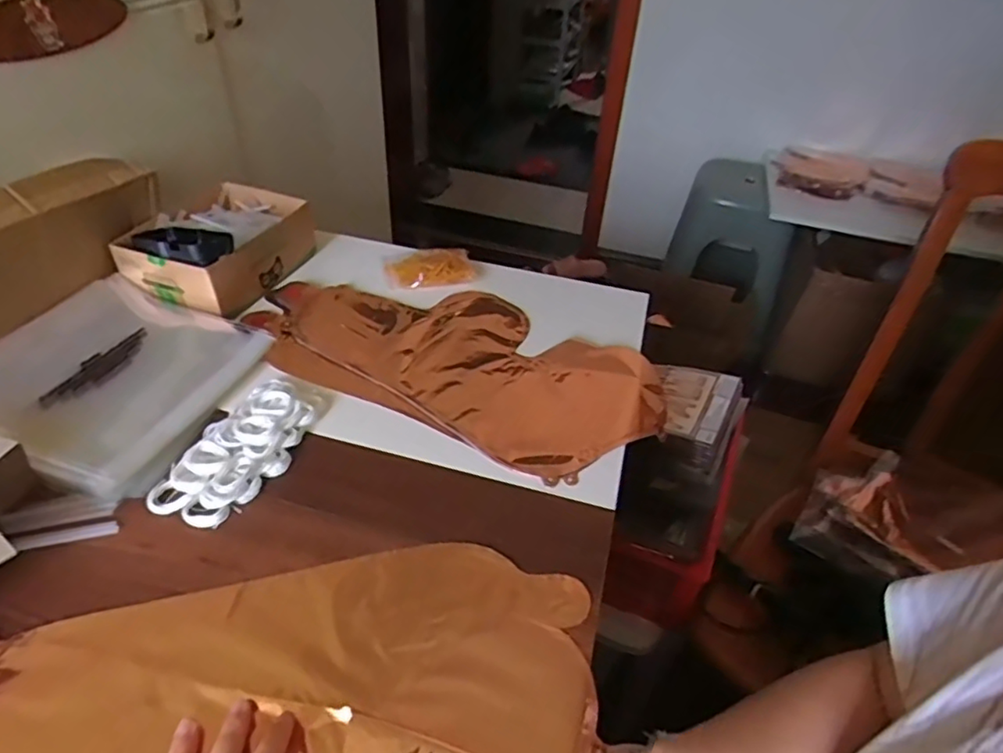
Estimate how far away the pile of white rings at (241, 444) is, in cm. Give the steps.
Opposite edges: (148, 510), (296, 387)
True span ≈ 16.2 cm
Apparent span = √((296 - 148)² + (510 - 387)²) = 192 px
Focal length ≈ 590 px
Depth = focal length × true span / apparent span = 590 × 16.2 / 192 = 49.8 cm
